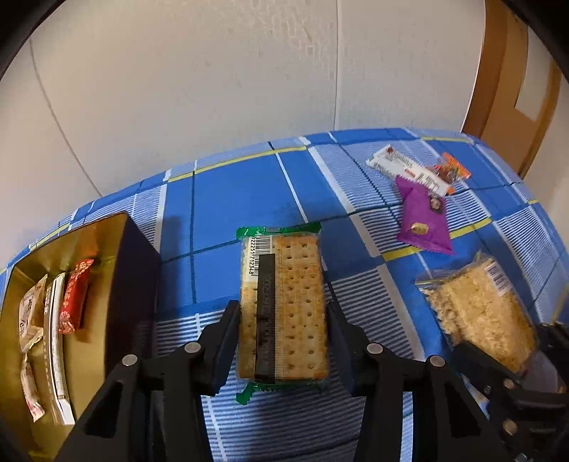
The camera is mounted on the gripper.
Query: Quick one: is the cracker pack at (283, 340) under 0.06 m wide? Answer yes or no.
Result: Yes
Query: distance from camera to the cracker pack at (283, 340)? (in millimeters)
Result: Measured from the camera, the cracker pack at (283, 340) is 102 mm away.
